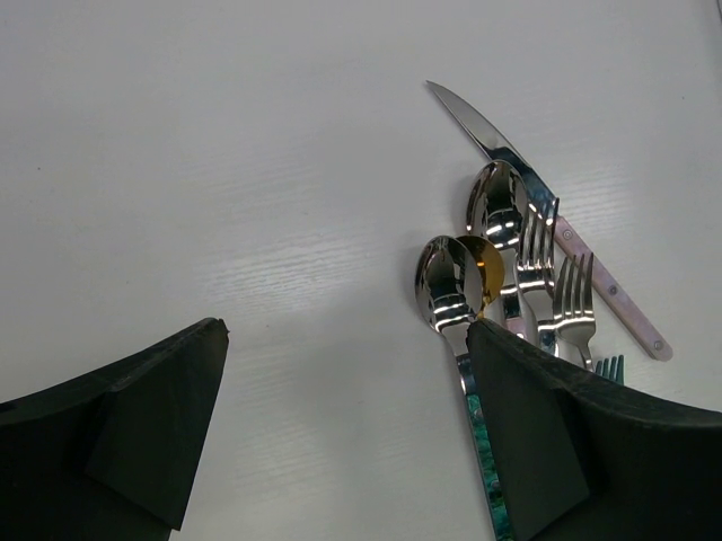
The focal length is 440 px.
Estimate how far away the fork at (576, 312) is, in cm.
28.9
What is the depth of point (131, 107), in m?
0.272
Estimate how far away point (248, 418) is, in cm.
27.0
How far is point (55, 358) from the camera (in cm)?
26.6
